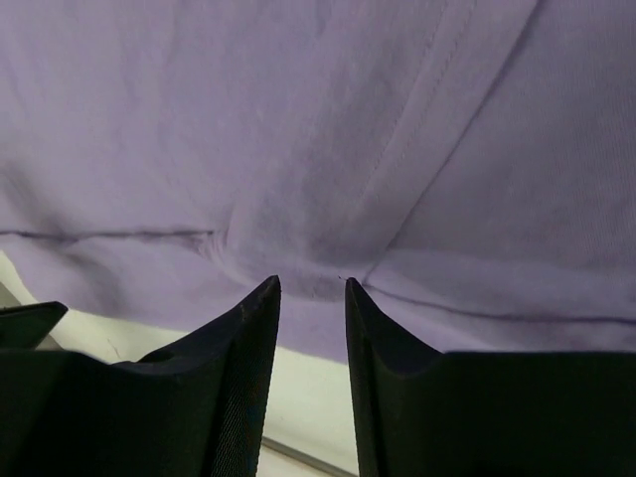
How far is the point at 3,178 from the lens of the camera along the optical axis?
0.338 meters

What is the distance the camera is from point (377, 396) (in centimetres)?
6.7

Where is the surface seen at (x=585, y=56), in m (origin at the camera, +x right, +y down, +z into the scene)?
(0.063, -0.044, 0.094)

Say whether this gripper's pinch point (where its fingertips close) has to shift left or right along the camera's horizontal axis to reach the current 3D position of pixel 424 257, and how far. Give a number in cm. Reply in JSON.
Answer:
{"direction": "right", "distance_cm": 4.4}

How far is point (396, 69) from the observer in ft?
0.385

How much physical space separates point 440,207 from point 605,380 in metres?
0.109

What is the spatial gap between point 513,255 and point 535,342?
37 mm

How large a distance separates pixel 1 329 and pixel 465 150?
35.0 centimetres

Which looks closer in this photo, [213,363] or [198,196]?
[213,363]

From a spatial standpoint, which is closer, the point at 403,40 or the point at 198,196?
the point at 403,40

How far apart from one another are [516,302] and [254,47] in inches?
5.25

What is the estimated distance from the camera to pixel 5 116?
0.268 metres

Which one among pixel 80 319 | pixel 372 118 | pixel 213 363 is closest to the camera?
pixel 213 363

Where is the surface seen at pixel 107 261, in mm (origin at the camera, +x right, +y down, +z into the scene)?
(-184, 22, 325)

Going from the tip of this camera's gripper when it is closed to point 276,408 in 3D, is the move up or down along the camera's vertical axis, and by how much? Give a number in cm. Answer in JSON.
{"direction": "down", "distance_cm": 12.8}

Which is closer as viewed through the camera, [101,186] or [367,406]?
[367,406]

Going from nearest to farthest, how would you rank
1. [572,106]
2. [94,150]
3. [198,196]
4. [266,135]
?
[572,106]
[266,135]
[198,196]
[94,150]

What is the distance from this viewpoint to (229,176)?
18.5 centimetres

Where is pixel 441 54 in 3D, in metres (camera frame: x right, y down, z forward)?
(0.032, -0.051, 0.109)

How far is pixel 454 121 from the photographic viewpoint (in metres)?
0.118

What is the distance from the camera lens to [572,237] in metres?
0.121

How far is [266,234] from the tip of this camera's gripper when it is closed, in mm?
43

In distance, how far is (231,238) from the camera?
0.197m

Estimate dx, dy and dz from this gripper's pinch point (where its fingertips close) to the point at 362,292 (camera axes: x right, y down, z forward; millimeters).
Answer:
(17, -1, -22)

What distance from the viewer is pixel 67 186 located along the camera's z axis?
28.2 cm

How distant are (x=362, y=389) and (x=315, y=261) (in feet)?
0.285
